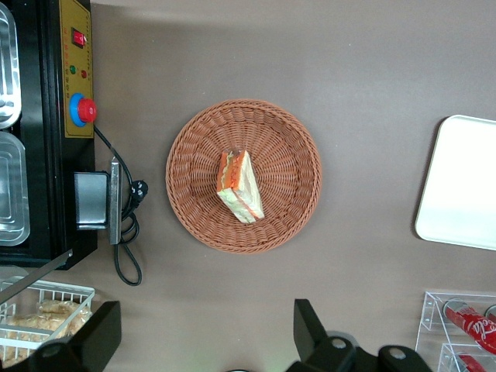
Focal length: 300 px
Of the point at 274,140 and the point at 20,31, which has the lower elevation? The point at 274,140.
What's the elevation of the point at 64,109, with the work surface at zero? About 12.4 cm.
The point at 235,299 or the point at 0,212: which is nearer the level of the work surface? The point at 235,299.
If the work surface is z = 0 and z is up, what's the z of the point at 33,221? About 15.9 cm.
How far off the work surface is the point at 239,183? About 13.1 cm.
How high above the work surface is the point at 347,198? About 0.0 cm.
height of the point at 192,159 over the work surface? About 1.5 cm.
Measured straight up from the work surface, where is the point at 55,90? About 14.6 cm.
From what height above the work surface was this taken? About 61.8 cm.
